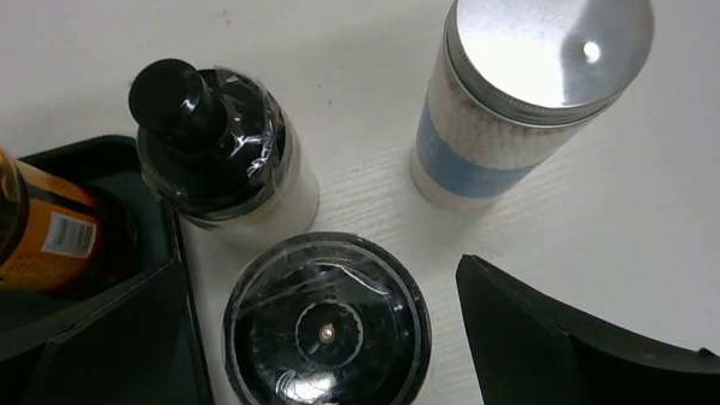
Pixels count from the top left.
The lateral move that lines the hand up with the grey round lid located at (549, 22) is 6.7 cm to the right.
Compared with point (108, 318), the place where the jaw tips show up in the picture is higher.
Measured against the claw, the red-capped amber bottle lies left.
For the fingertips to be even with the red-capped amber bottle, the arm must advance 3.6 cm.
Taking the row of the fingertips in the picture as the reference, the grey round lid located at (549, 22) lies above it.
